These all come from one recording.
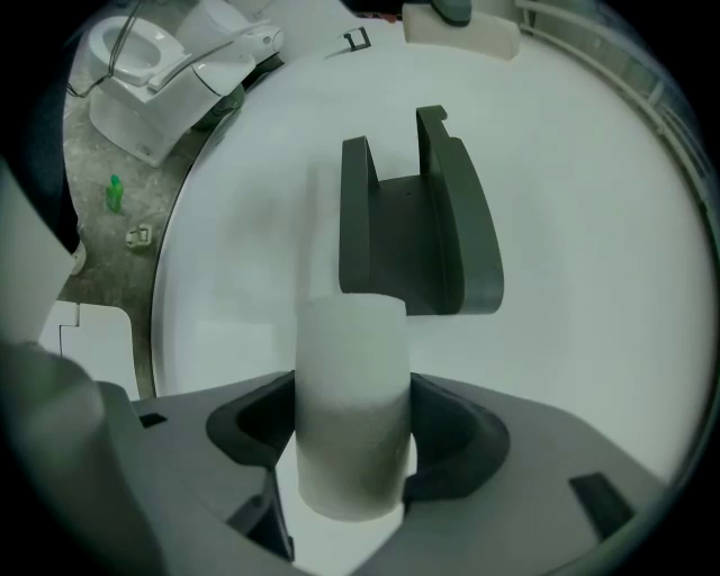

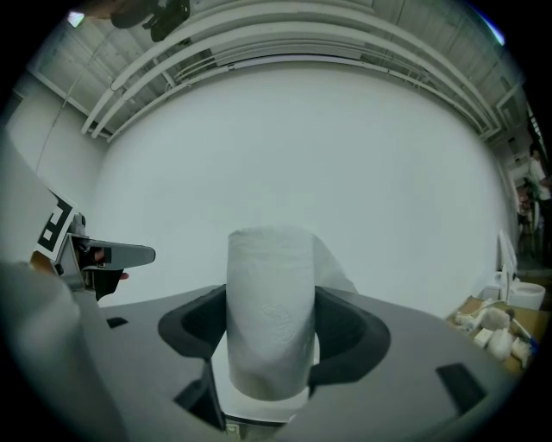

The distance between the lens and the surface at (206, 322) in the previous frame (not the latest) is 29.0 cm.
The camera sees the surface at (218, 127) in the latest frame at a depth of 56.7 cm.
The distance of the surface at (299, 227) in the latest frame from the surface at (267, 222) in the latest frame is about 11.2 cm.
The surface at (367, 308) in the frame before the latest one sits 8.6 cm from the camera.
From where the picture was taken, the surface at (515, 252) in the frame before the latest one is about 14.2 cm away.
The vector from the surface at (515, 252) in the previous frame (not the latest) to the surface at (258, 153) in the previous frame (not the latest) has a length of 52.0 cm.
